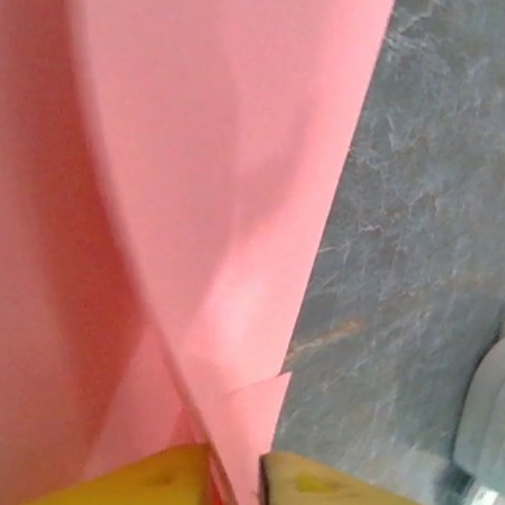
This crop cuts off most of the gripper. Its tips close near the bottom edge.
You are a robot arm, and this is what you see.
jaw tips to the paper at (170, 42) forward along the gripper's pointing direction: 4 centimeters
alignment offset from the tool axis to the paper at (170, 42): 1 centimeter to the left, 6 centimeters up
